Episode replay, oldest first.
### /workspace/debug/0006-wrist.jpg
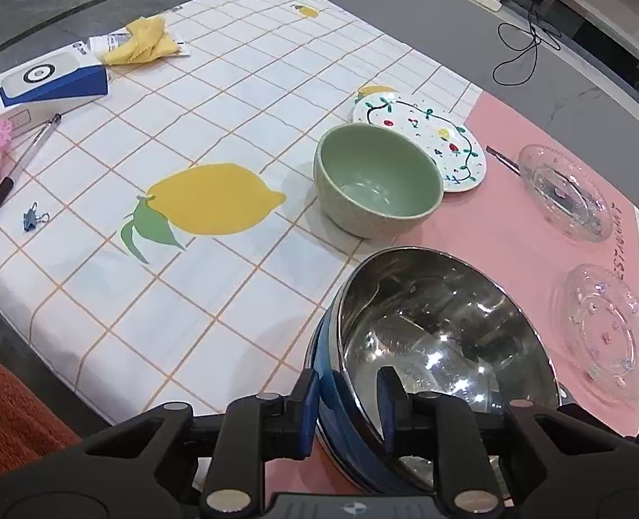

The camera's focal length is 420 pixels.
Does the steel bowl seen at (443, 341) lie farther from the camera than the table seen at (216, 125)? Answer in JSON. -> {"value": false}
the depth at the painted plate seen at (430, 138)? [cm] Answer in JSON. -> {"value_cm": 41.6}
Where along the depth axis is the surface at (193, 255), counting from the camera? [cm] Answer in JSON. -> {"value_cm": 27.6}
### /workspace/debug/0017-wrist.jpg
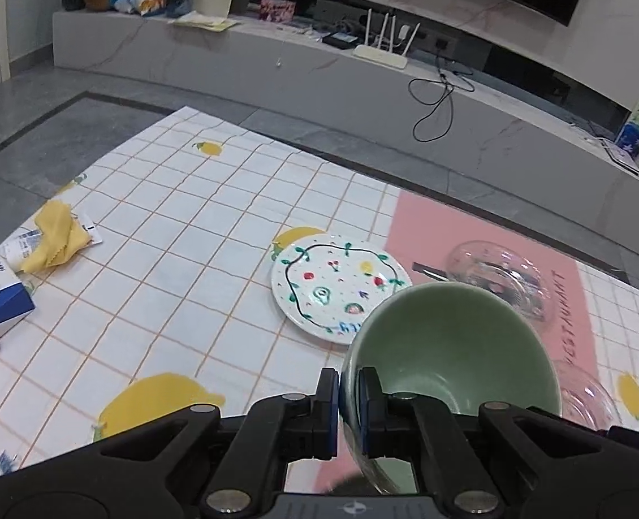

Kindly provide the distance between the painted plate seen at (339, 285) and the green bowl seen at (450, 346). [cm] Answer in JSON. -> {"value_cm": 24.9}
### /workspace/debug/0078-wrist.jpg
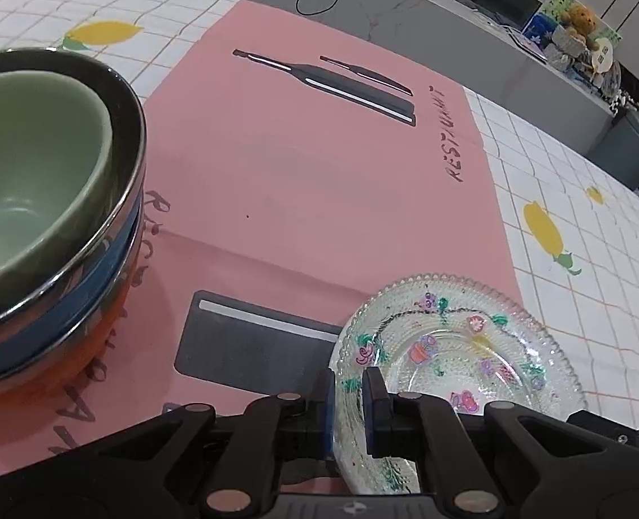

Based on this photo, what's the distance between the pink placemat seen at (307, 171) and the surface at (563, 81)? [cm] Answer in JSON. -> {"value_cm": 146.9}
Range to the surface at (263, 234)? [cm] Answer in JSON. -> {"value_cm": 23.0}
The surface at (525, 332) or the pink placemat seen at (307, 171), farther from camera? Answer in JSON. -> {"value": "pink placemat seen at (307, 171)"}
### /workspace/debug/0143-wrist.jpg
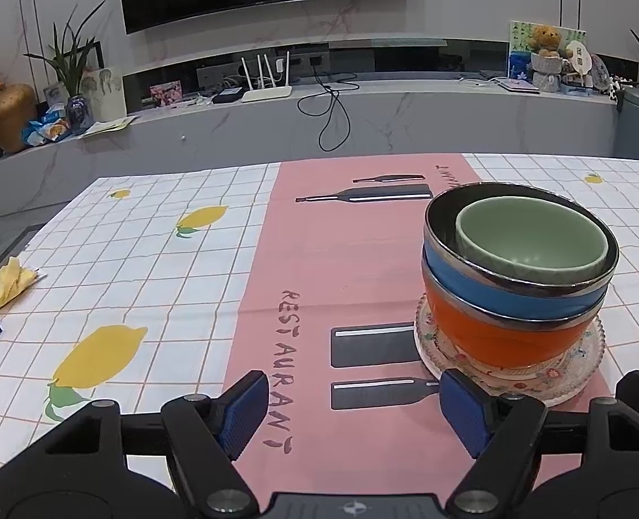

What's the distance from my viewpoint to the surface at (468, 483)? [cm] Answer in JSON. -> {"value_cm": 6.2}
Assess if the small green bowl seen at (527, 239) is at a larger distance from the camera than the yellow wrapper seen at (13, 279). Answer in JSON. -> {"value": false}
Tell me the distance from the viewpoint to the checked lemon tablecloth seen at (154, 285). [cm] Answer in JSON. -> {"value_cm": 42.2}
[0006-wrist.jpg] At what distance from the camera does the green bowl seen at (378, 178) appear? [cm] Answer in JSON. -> {"value_cm": 33.5}
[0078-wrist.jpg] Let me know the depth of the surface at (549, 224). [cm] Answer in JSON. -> {"value_cm": 35.5}
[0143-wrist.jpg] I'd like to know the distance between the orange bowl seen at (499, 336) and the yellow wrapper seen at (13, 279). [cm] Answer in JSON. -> {"value_cm": 52.2}
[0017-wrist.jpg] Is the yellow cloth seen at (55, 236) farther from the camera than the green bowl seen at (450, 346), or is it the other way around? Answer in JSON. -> {"value": "yellow cloth"}
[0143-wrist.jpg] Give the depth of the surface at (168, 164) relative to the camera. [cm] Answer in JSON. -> {"value_cm": 165.0}
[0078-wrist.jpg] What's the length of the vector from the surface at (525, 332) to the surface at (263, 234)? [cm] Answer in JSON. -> {"value_cm": 15.8}
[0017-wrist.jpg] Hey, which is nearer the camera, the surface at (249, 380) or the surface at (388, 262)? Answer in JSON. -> {"value": "surface at (249, 380)"}
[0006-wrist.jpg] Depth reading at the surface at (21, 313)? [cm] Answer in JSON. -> {"value_cm": 22.2}
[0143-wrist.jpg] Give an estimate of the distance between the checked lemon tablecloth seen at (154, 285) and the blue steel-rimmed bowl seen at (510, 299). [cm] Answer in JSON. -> {"value_cm": 35.1}
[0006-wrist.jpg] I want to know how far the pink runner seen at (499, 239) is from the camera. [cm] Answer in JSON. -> {"value_cm": 36.4}
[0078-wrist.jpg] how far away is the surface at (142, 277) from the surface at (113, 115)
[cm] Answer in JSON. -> {"value_cm": 9.5}
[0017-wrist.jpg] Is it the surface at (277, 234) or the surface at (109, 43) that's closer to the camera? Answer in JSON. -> {"value": "surface at (277, 234)"}
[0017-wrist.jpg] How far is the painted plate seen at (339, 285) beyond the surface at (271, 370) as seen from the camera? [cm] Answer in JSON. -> {"value_cm": 7.8}
